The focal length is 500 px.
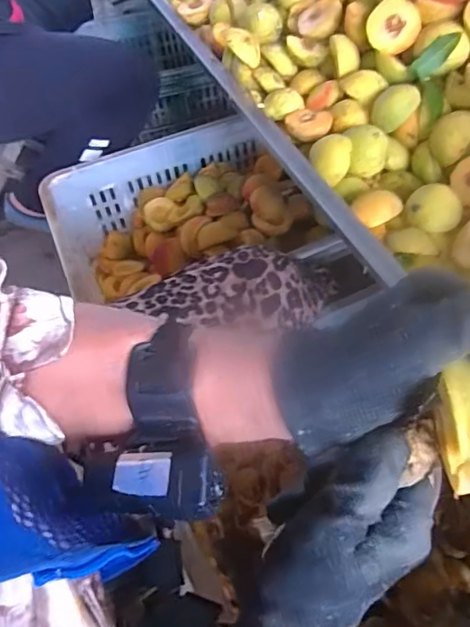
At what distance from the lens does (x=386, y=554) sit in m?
0.24

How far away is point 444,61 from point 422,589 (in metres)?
0.56

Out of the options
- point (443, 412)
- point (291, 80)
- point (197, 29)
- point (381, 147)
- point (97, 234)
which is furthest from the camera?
point (97, 234)

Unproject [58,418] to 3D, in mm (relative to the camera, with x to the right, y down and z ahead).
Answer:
(-94, 56, 280)

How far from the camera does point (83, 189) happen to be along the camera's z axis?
2.785 feet

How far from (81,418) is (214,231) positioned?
502mm

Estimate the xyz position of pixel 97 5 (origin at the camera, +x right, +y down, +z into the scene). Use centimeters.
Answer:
(-37.4, -84.4, 133.2)

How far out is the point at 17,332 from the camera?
0.27m

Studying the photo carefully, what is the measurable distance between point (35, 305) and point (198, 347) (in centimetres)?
9.6

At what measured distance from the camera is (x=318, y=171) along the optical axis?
506mm

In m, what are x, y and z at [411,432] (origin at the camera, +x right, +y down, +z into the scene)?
(0.089, 0.059, 0.246)

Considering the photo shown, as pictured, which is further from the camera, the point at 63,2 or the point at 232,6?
the point at 63,2

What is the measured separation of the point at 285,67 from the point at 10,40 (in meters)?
0.53

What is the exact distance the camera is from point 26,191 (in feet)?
3.58

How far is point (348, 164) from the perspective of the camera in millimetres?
507

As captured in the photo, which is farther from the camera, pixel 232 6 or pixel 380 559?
pixel 232 6

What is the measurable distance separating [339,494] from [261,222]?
55.8 centimetres

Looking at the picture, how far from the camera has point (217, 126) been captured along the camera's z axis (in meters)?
0.87

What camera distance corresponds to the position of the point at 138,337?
0.917ft

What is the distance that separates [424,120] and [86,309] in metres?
0.42

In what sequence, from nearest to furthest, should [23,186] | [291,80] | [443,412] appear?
1. [443,412]
2. [291,80]
3. [23,186]

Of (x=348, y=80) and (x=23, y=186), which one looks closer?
(x=348, y=80)

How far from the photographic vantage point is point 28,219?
1066 mm
